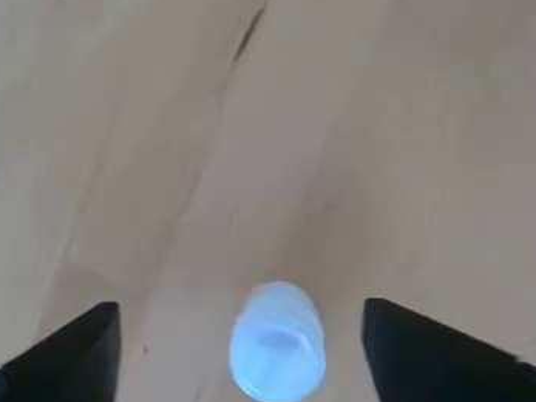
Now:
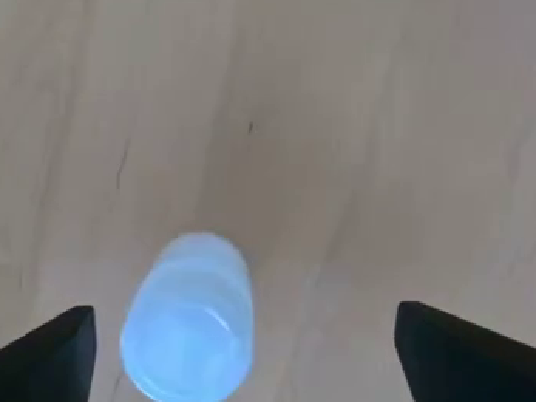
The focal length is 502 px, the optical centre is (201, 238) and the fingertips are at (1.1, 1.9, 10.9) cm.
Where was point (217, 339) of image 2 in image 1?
[298, 356]
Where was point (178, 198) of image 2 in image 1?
[267, 253]
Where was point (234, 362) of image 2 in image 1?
[309, 374]
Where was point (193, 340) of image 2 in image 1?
[281, 355]
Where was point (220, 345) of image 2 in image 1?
[300, 360]
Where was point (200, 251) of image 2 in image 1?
[283, 294]
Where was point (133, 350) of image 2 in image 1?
[239, 356]
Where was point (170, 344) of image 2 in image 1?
[266, 355]
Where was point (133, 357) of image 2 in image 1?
[240, 365]
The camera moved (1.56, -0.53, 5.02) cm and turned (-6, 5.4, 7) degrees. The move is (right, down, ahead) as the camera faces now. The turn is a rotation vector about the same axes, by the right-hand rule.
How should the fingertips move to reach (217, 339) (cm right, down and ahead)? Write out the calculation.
Match in image 1: (298, 356)
Lens distortion: small
With the camera's turn undone = (298, 356) rotated by (6, -5.4, -7) degrees = (258, 291)
Parallax in y = 291 - 339 = -48 px
Pixels from centre = 291 - 238 = 53 px
Depth = (focal length * move down - pixels from centre * move ahead) / parallax = (502 * (-0.53) - 53 * 5.02) / (-48) = (-266.06 - 266.06) / (-48) = -532.12 / (-48) = 11.1 cm
Right of the camera = (x - centre x) * depth / focal length = (217 - 201) * 11.1 / 502 = 0.4 cm
Down from the camera = (y - centre y) * depth / focal length = (339 - 238) * 11.1 / 502 = 2.2 cm
From the fingertips = (right, down, depth) - fingertips = (0.4, 2.2, 11.1) - (1.1, 1.9, 10.9) = (-0.7, 0.3, 0.2) cm
Between the fingers? yes
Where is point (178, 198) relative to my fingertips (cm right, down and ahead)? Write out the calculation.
Match in image 1: (267, 253)
Lens distortion: small
With the camera's turn undone = (267, 253) rotated by (6, -5.4, -7) degrees = (218, 195)
Parallax in x = 218 - 178 = 40 px
Pixels from centre = 218 - 201 = 17 px
Depth = (focal length * move right - pixels from centre * move ahead) / parallax = (502 * 1.56 - 17 * 5.02) / 40 = (783.12 - 85.34) / 40 = 697.78 / 40 = 17.4 cm
Right of the camera = (x - centre x) * depth / focal length = (178 - 201) * 17.4 / 502 = -0.8 cm
Down from the camera = (y - centre y) * depth / focal length = (198 - 238) * 17.4 / 502 = -1.4 cm
From the fingertips = (right, down, depth) - fingertips = (-0.8, -1.4, 17.4) - (1.1, 1.9, 10.9) = (-1.9, -3.3, 6.5) cm
Between the fingers? no
